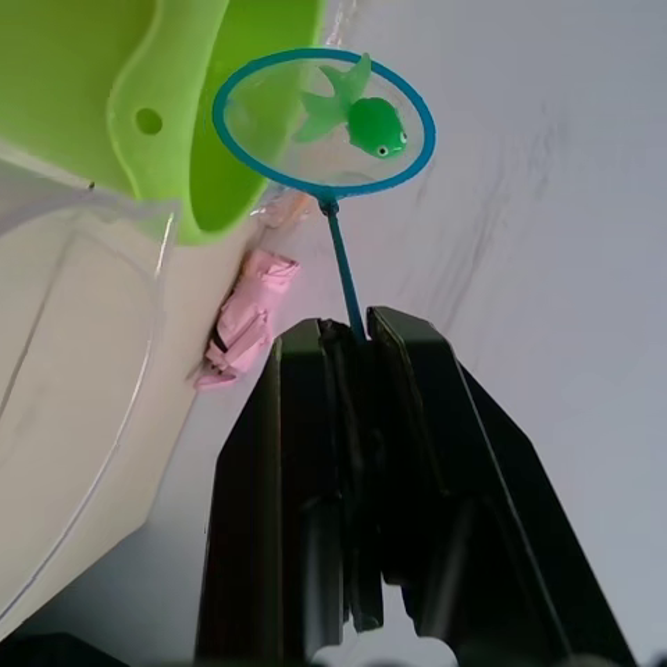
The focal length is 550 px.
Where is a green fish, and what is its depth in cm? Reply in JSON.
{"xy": [375, 132], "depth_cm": 18.9}
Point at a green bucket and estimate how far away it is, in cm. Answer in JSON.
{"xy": [104, 86], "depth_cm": 14.0}
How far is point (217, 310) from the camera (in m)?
0.63
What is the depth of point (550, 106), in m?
0.65
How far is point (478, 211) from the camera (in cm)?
66.2
